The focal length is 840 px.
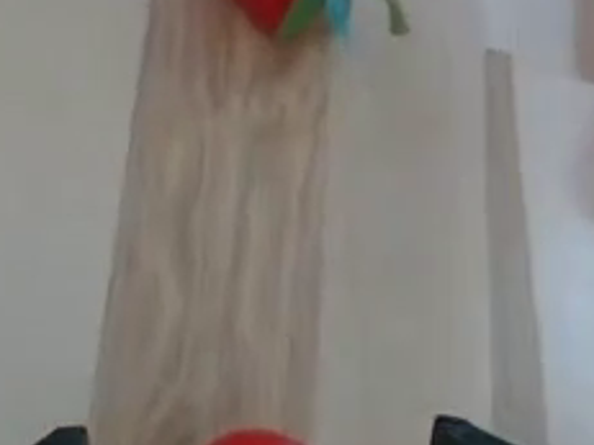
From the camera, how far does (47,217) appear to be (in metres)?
0.162

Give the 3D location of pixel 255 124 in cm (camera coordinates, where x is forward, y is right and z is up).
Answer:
(19.3, -1.0, 2.2)

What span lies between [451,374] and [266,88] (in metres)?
0.077

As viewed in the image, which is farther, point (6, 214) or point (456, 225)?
point (456, 225)

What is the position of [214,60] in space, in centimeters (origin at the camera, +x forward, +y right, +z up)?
(19.5, -2.0, 3.7)

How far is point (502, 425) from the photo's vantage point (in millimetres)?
191

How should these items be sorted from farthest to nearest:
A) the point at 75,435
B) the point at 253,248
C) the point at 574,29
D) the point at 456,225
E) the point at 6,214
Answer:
1. the point at 574,29
2. the point at 456,225
3. the point at 253,248
4. the point at 6,214
5. the point at 75,435

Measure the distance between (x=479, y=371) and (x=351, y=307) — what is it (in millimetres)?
34

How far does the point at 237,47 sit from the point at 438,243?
0.215 ft

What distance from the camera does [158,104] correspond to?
0.604ft

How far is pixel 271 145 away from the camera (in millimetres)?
193

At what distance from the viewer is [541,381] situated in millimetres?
200

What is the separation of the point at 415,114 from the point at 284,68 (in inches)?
1.40

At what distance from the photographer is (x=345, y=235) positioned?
7.57 inches

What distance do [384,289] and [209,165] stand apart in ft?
0.157

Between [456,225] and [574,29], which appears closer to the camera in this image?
[456,225]

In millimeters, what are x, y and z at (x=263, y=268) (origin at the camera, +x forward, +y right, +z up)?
(180, -8, -10)

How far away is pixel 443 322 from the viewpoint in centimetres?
19.5

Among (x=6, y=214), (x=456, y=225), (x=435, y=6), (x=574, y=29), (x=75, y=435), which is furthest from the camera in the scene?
(x=574, y=29)

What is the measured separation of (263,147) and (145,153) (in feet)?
0.092

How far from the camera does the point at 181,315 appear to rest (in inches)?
6.58

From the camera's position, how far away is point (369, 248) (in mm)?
194
